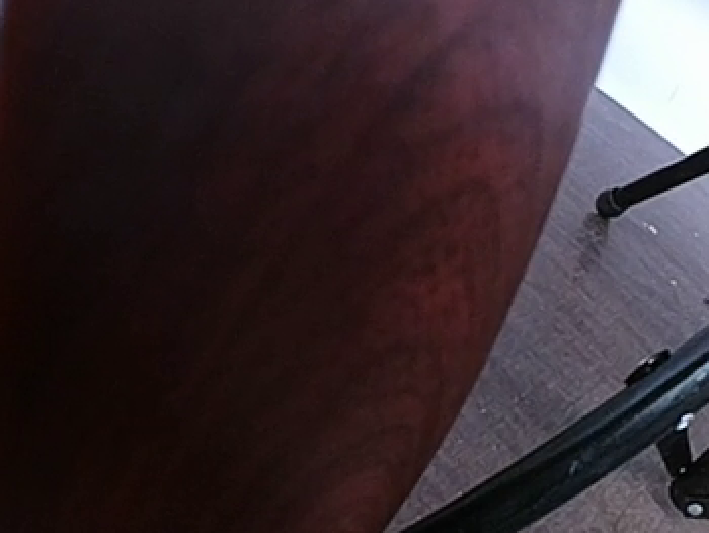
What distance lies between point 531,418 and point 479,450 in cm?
3.5

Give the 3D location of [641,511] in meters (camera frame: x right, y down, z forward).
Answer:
(0.123, 0.103, 0.263)

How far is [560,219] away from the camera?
41.4 cm

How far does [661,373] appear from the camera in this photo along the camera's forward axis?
0.125m

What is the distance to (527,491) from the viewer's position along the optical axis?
130 mm

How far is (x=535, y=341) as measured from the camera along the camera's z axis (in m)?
0.323

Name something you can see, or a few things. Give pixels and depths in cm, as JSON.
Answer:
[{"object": "legs", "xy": [697, 382], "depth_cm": 12.2}]

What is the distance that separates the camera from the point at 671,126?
606 millimetres

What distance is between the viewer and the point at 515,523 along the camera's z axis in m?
0.130

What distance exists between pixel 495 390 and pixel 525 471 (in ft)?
0.530

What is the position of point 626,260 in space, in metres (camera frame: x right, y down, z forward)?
(0.170, -0.004, 0.406)

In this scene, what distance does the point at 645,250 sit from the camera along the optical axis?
1.388 feet

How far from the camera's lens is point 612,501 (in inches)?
10.35
